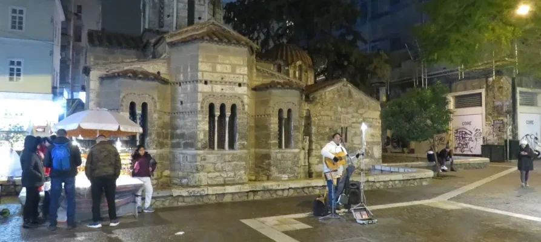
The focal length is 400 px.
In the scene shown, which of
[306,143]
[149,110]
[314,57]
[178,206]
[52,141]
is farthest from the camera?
[314,57]

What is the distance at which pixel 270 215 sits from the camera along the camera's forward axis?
8.85 metres

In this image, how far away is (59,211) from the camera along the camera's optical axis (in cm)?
783

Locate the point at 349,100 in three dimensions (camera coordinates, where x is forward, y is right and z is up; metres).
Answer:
(15.78, 3.16, 0.81)

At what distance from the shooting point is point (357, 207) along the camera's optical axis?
8.10 meters

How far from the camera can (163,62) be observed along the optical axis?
12328mm

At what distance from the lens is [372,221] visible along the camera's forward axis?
7.95 meters

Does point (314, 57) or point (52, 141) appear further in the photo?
point (314, 57)

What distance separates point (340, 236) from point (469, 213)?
150 inches

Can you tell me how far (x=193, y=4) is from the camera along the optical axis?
56.3 feet

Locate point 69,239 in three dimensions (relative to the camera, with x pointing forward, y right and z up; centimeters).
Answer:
(671, -340, -201)

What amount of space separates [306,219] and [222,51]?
5.88m

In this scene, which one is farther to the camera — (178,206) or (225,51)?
(225,51)

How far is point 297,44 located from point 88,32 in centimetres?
1472

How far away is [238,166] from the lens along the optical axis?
39.4 feet

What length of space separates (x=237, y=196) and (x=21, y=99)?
1862 cm

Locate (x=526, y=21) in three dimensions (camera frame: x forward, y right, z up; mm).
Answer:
(9656, 6221, 2425)

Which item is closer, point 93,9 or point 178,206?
point 178,206

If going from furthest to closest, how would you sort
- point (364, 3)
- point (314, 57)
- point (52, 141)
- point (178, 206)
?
point (364, 3) > point (314, 57) > point (178, 206) > point (52, 141)

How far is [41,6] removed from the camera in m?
24.4

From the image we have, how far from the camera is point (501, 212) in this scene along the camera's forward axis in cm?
904

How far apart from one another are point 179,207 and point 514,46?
36.3 ft

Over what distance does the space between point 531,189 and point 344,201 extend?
301 inches
